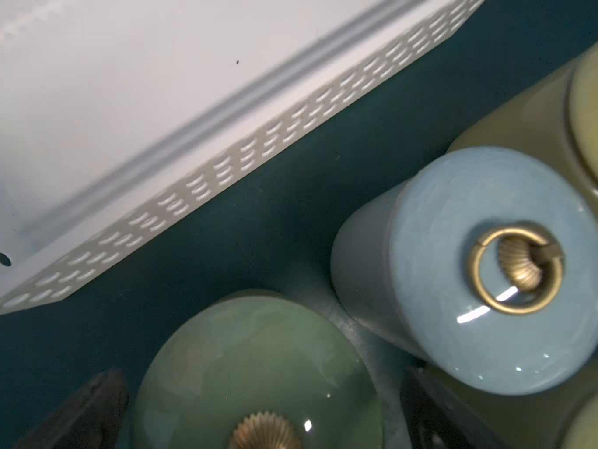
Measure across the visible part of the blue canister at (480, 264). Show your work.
Actual span ≈ 7.4 cm
Edge pixels: (427, 360), (538, 161)
Span in the image = √((538 - 427)² + (360 - 161)²) = 228 px
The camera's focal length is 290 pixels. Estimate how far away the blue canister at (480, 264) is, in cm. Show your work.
Depth = focal length × actual span / span in the image = 290 × 7.4 / 228 = 9.4 cm
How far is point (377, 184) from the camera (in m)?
0.189
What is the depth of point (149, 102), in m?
0.188
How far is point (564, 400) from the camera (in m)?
0.101
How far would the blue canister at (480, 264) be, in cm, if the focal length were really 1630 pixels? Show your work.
Depth = focal length × actual span / span in the image = 1630 × 7.4 / 228 = 52.9 cm
